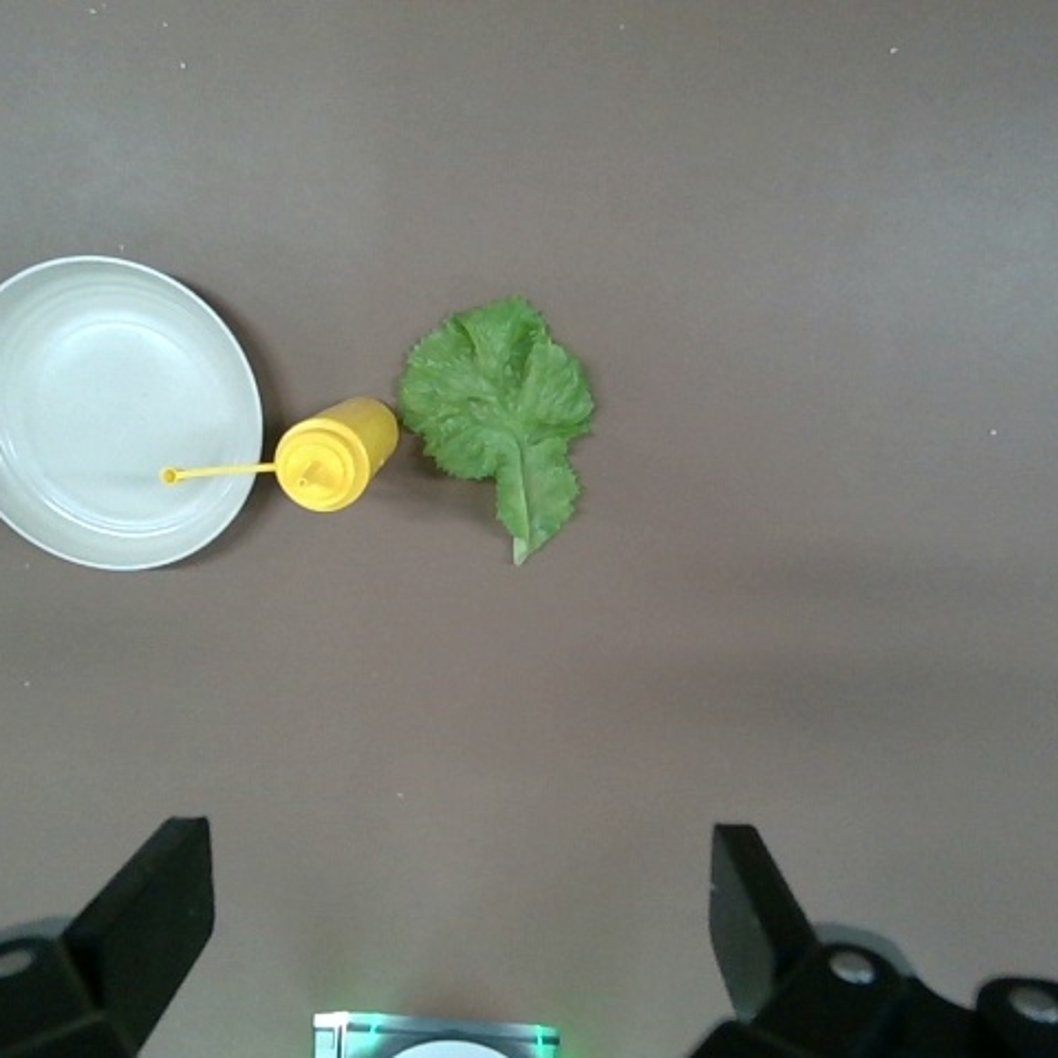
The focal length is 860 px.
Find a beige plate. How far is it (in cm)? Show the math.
Position in the image: (25, 386)
Edge pixels: (105, 258), (105, 569)
Apparent size = 569 − 258 = 311 px
Actual size ≈ 19.9 cm
Distance = focal length × actual size / apparent size = 860 × 19.9 / 311 = 55.0 cm
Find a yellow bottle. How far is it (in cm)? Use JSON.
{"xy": [333, 457], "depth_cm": 41.7}
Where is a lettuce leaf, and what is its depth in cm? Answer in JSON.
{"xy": [503, 415], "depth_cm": 55.2}
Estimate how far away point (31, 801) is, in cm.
62.8
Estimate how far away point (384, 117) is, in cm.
52.2
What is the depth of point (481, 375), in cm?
54.9
